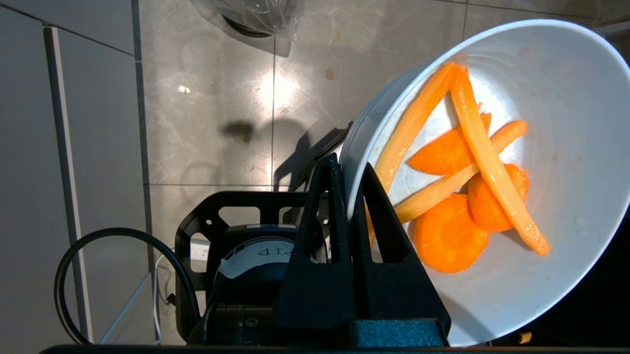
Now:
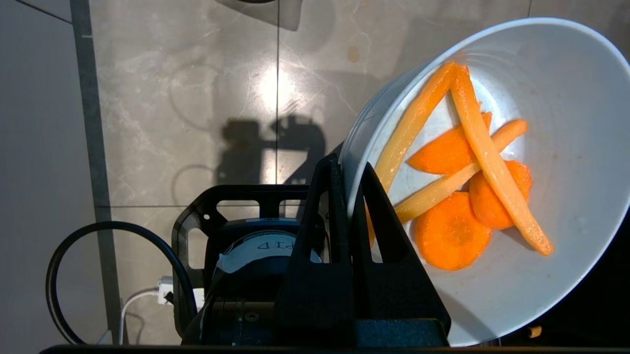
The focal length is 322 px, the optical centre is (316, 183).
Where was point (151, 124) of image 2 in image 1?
[181, 124]
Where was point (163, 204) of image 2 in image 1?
[188, 183]
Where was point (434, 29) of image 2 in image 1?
[391, 55]
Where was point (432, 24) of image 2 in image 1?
[389, 52]
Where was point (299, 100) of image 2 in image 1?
[289, 107]
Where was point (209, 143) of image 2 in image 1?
[223, 138]
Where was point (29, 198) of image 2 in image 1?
[114, 171]
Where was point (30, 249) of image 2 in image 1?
[113, 203]
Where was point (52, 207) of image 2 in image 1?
[123, 179]
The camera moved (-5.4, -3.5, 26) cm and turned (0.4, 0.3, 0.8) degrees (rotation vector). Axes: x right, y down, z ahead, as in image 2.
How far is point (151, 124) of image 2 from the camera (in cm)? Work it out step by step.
In image 1: (181, 124)
Lens distortion: small
With the camera's turn undone = (181, 124) rotated by (-0.4, -0.3, -0.8) degrees = (178, 128)
Parallax in x = 178 - 151 = 27 px
Pixels from centre = 178 - 316 = -138 px
Depth = (focal length × move right - pixels from centre × move ahead) / parallax = (322 × (-5.4) - (-138) × 26) / 27 = (-1738.8 - (-3588)) / 27 = 1849.2 / 27 = 68.5 cm
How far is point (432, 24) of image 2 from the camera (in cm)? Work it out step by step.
In image 1: (389, 52)
Lens distortion: small
With the camera's turn undone = (389, 52) rotated by (-0.4, -0.3, -0.8) degrees = (385, 54)
Parallax in x = 385 - 432 = -47 px
Pixels from centre = 385 - 316 = 69 px
Depth = (focal length × move right - pixels from centre × move ahead) / parallax = (322 × (-5.4) - 69 × 26) / (-47) = (-1738.8 - 1794) / (-47) = -3532.8 / (-47) = 75.2 cm
